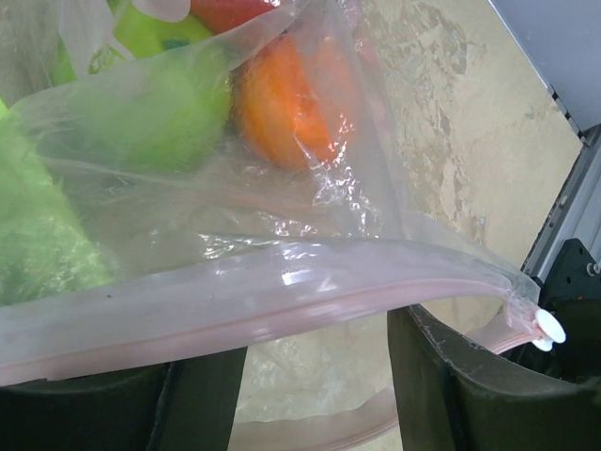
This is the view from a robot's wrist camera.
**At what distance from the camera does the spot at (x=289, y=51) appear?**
About 244 millimetres

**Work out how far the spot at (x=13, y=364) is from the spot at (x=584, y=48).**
About 568 millimetres

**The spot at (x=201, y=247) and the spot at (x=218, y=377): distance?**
About 130 millimetres

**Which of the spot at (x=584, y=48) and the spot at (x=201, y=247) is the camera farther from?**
The spot at (x=584, y=48)

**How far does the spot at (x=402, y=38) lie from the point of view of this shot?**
About 344 millimetres

